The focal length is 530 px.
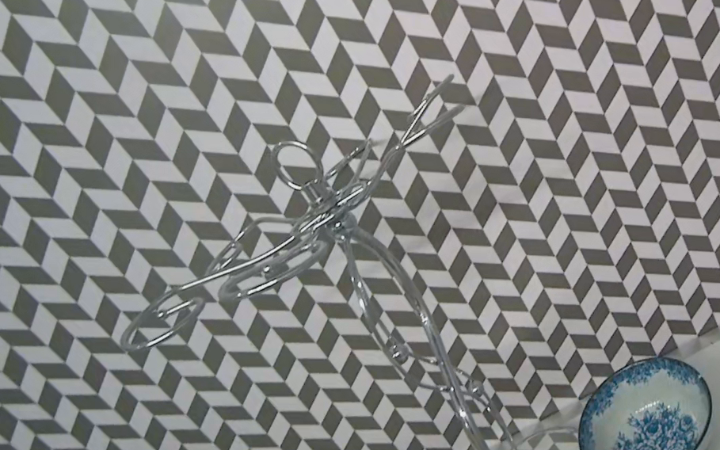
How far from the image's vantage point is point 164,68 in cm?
50.8

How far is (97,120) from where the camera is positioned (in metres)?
0.535

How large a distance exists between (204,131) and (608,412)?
449 mm

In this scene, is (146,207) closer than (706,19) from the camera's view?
No

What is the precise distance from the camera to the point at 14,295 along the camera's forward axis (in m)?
0.611

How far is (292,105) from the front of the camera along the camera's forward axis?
1.651 feet

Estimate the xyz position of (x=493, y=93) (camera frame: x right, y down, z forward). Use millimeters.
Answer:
(122, -113, 470)

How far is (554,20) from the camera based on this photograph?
435mm

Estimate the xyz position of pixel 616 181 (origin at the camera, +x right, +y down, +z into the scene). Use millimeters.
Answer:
(254, -39, 484)

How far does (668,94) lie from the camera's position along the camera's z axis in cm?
44.4

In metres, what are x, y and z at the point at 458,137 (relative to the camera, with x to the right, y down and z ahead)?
(0.094, -0.076, 0.492)

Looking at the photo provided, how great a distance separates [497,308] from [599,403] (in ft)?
0.440

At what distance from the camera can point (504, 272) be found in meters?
0.539

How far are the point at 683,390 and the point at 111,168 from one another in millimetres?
555

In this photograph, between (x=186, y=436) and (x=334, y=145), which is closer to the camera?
(x=334, y=145)

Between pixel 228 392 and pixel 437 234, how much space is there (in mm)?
278

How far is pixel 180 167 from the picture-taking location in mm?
541

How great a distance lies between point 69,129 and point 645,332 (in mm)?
585

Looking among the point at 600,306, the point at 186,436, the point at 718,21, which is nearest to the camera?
the point at 718,21

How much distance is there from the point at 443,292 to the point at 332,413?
0.187m

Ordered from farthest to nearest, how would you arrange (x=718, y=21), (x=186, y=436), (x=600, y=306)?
(x=186, y=436) > (x=600, y=306) > (x=718, y=21)

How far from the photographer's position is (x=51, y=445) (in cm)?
68.3

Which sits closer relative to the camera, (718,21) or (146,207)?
(718,21)
